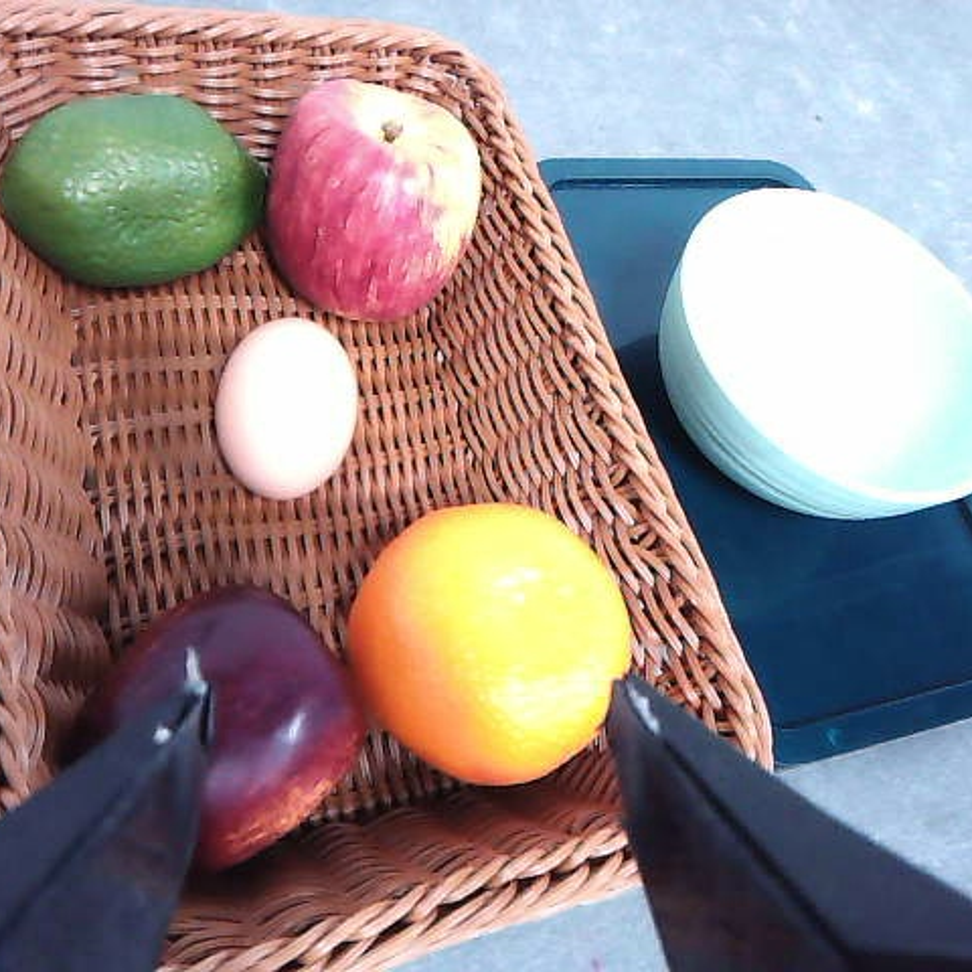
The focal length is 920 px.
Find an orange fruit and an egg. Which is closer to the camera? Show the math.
Orange fruit: at (487, 636), depth ≈ 23.3 cm
Egg: at (288, 389), depth ≈ 27.3 cm
Compare the depths: 23.3 < 27.3
Answer: orange fruit
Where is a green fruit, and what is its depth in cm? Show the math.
Pixel: (126, 191)
Edges: (55, 265), (206, 114)
Size in the image = √((206 - 55)² + (265 - 114)²) = 214 px
True size ≈ 6.8 cm
Distance = focal length × true size / size in the image = 920 × 6.8 / 214 = 29.2 cm
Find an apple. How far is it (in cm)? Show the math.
Pixel: (375, 181)
Edges: (333, 311), (405, 94)
Size in the image = √((405 - 333)² + (311 - 94)²) = 229 px
True size ≈ 7.5 cm
Distance = focal length × true size / size in the image = 920 × 7.5 / 229 = 30.1 cm
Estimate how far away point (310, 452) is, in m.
0.273
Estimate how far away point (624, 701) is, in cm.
11.9
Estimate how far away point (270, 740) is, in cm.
20.8
